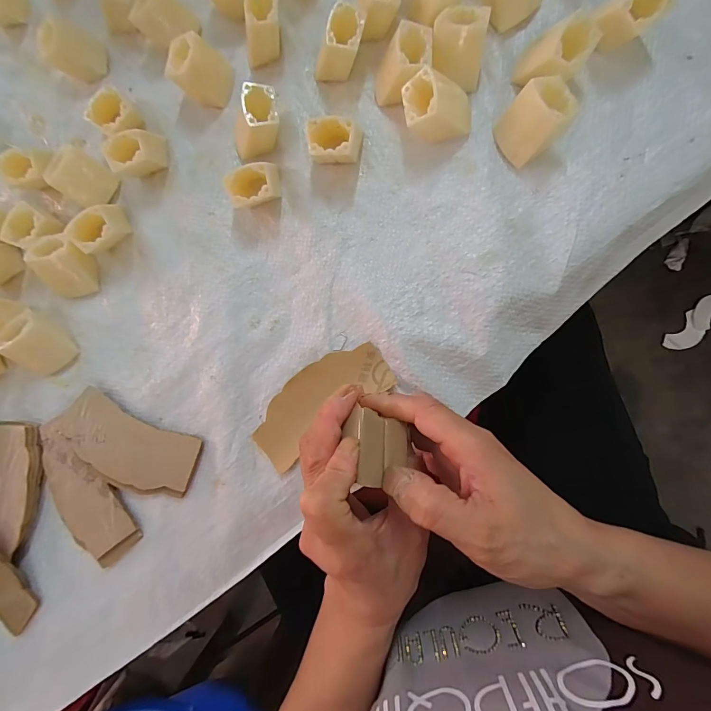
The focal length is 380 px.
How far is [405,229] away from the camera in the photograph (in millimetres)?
285

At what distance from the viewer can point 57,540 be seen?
0.30m

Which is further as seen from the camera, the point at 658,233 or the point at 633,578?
the point at 658,233

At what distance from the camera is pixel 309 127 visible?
265 millimetres

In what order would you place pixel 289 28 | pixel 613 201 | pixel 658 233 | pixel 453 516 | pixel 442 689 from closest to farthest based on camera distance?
pixel 453 516, pixel 442 689, pixel 613 201, pixel 658 233, pixel 289 28

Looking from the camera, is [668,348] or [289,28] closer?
[289,28]

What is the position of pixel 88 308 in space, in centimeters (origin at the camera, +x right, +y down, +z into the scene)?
(-22.8, -4.0, 32.0)

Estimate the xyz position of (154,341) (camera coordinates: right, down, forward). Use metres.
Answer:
(-0.163, -0.011, 0.305)

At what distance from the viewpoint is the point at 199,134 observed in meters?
0.32

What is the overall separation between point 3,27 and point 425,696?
64.5 centimetres

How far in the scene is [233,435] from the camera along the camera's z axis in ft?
0.93

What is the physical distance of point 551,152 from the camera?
271mm

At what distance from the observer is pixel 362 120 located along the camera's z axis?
297 millimetres

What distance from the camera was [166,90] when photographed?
32.6 centimetres

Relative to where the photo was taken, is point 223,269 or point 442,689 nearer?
point 442,689

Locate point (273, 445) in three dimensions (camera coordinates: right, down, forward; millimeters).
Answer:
(-61, 67, 280)

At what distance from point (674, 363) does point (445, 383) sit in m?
0.91

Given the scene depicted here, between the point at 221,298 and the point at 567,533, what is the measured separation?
0.27 metres

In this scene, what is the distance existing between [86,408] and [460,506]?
0.29 meters

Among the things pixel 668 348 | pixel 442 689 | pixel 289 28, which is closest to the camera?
pixel 442 689

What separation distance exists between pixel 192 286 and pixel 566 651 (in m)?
0.34

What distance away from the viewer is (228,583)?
0.924 ft

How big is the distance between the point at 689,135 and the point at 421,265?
0.649ft
